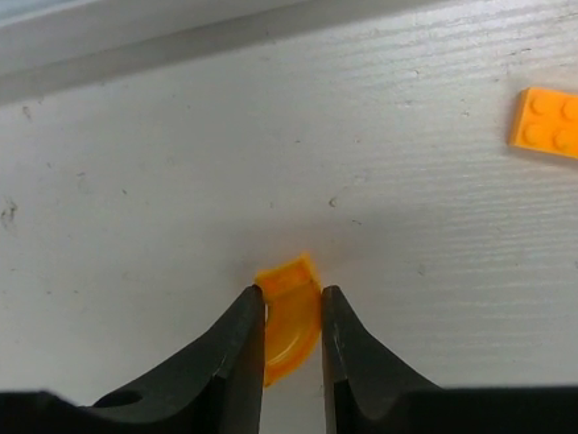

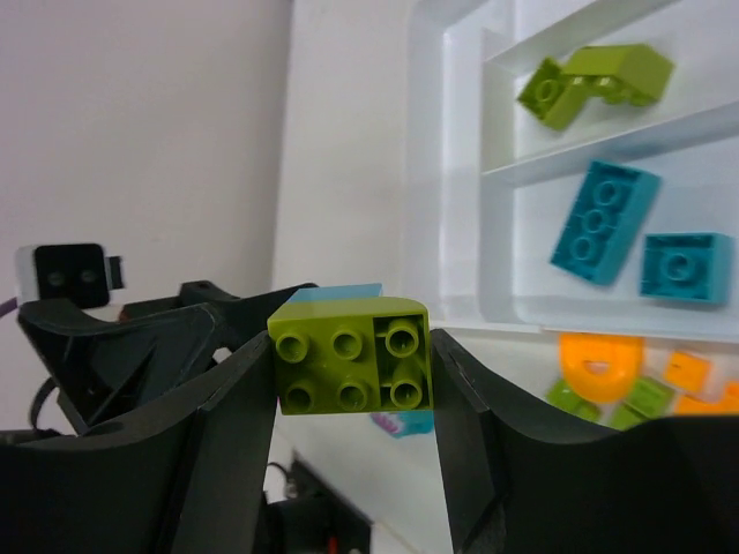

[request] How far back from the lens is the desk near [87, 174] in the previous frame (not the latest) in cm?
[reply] 17.0 centimeters
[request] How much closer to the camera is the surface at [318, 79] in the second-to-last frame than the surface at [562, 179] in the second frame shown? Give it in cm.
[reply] 13.9 centimeters
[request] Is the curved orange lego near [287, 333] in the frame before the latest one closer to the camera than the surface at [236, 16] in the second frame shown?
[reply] yes
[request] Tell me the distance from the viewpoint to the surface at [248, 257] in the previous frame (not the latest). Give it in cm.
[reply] 16.4 centimeters
